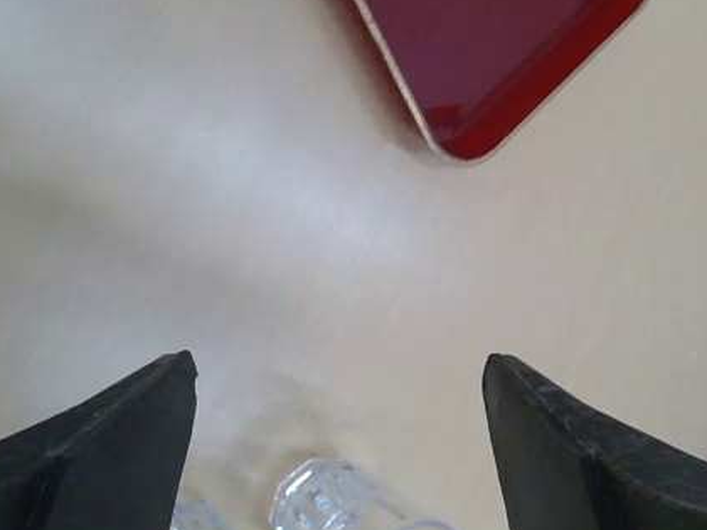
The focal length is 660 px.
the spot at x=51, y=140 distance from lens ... 208mm
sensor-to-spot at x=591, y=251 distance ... 375mm
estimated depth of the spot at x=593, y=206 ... 366mm
